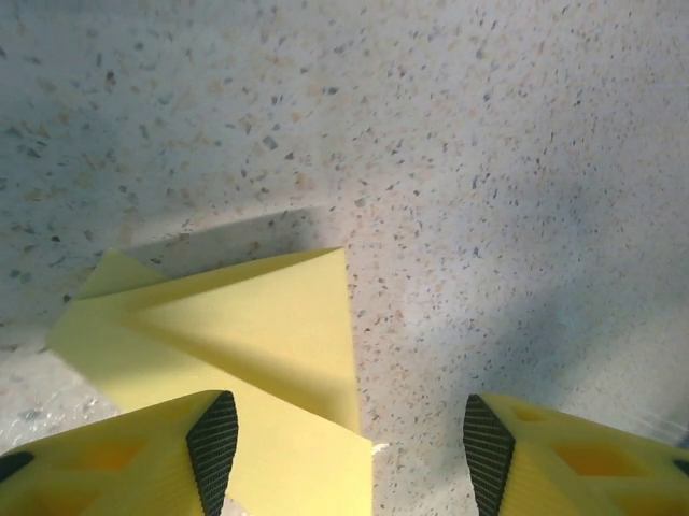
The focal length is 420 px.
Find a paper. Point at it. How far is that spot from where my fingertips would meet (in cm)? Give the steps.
Where the fingertips would meet: at (350, 411), depth ≈ 9.3 cm
Paper: at (259, 330), depth ≈ 13.0 cm
Forward = object depth - fingertip depth = 13.0 - 9.3 = 3.7 cm
Right of the fingertips ≈ -2.8 cm
Down from the fingertips ≈ -1.1 cm
Distance = sqrt(forward^2 + right^2 + down^2) = sqrt(3.7^2 + (-2.8)^2 + (-1.1)^2) = 4.8 cm
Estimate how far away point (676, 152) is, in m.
0.303
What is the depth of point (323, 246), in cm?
14.8
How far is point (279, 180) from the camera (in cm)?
13.3
